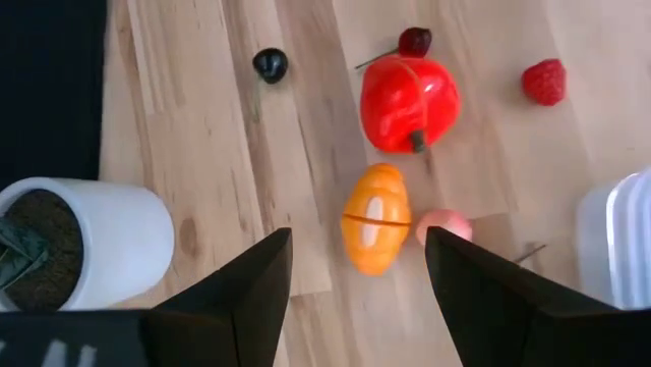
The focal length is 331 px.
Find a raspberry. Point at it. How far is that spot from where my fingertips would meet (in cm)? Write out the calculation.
Where the fingertips would meet: pixel (364, 239), depth ≈ 10.9 cm
Raspberry: pixel (545, 81), depth ≈ 19.5 cm
Ahead = object depth - fingertip depth = 19.5 - 10.9 = 8.6 cm
Right of the fingertips ≈ 11.6 cm
Down from the fingertips ≈ -7.9 cm
Distance = sqrt(ahead^2 + right^2 + down^2) = sqrt(8.6^2 + 11.6^2 + (-7.9)^2) = 16.5 cm
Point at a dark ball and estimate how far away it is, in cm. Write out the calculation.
Pixel: (269, 64)
Edges: (259, 51), (284, 77)
Apparent span = sqrt((284 - 259)^2 + (77 - 51)^2) = 36 px
Actual span ≈ 2.5 cm
Depth = focal length * actual span / apparent span = 331 * 2.5 / 36 = 23.0 cm
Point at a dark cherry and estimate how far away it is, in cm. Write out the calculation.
Pixel: (414, 41)
Edges: (399, 39), (430, 43)
Apparent span = sqrt((430 - 399)^2 + (43 - 39)^2) = 31 px
Actual span ≈ 2.0 cm
Depth = focal length * actual span / apparent span = 331 * 2.0 / 31 = 21.4 cm
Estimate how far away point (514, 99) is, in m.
0.215
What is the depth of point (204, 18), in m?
0.271
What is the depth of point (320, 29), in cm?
24.7
